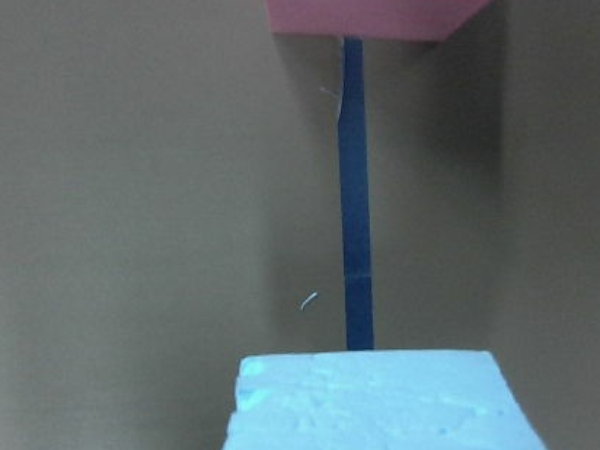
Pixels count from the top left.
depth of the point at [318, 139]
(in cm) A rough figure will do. Depth: 24 centimeters.
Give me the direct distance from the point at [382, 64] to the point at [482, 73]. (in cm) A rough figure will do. Around 4 centimeters, point to point.
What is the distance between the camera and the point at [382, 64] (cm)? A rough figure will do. It's roughly 23 centimeters from the lens.
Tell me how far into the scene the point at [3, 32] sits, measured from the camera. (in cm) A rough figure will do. Maybe 23 centimeters.
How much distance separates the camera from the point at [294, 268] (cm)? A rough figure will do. Looks like 24 centimeters.
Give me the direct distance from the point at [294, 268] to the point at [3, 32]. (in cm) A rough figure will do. Looks like 13 centimeters.
